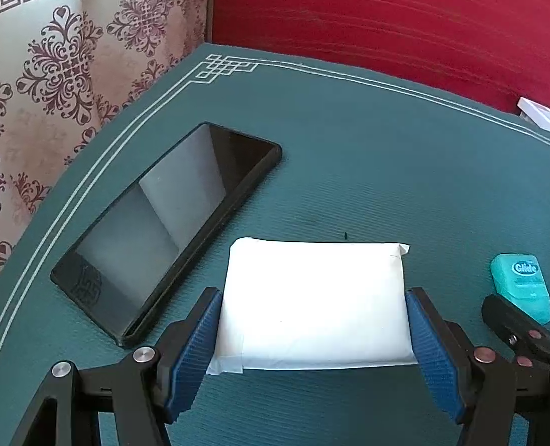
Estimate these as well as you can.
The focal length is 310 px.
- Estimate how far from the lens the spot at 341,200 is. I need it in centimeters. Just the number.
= 19.9
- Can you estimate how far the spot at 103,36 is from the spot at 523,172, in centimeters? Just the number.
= 61.2
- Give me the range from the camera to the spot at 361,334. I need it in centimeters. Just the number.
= 9.7
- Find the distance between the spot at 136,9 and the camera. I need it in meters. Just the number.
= 0.392
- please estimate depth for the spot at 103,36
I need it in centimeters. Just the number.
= 37.9
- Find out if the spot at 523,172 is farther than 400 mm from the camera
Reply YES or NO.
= NO.
